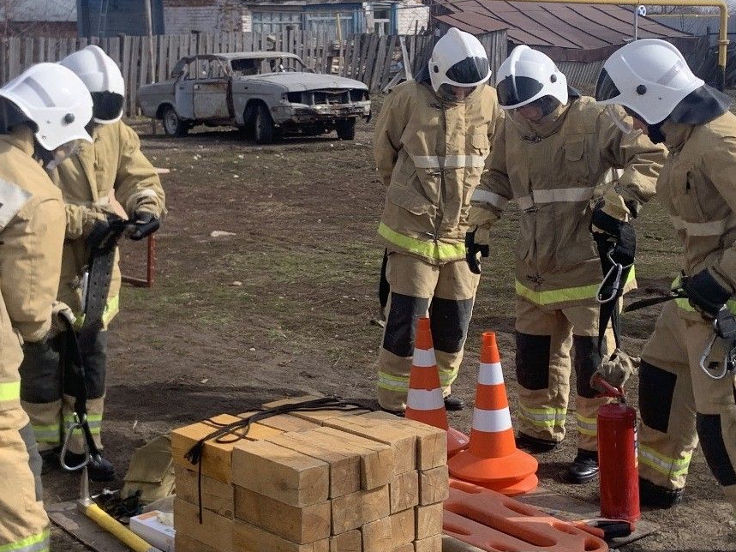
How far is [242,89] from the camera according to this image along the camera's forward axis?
1940 centimetres

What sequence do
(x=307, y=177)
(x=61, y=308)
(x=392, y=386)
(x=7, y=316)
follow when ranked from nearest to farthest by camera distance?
(x=7, y=316) → (x=61, y=308) → (x=392, y=386) → (x=307, y=177)

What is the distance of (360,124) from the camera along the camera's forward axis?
21928 mm

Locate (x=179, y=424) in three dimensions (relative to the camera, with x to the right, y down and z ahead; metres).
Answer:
(-0.97, 0.77, 6.25)

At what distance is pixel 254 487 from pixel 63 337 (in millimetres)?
2068

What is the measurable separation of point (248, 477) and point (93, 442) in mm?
1849

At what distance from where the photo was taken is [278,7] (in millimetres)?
29975

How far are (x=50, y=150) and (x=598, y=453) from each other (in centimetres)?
259

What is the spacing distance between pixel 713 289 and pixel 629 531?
110cm

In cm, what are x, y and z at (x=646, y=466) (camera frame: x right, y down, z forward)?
(120, 82, 515)

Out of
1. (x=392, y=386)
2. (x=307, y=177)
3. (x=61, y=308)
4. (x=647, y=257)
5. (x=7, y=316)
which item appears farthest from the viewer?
(x=307, y=177)

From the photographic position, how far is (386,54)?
2498 centimetres

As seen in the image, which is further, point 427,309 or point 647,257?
point 647,257

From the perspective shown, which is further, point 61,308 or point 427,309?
point 427,309

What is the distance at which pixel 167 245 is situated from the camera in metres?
11.3

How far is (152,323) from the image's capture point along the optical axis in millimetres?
8398

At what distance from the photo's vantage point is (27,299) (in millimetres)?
4104

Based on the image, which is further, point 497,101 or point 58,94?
point 497,101

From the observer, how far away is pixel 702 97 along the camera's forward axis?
4.50 m

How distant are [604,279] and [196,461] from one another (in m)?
2.16

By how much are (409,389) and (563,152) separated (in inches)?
52.0

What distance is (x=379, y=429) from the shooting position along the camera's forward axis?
4180mm

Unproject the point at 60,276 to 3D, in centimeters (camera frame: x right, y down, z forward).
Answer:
(-142, 0, 560)
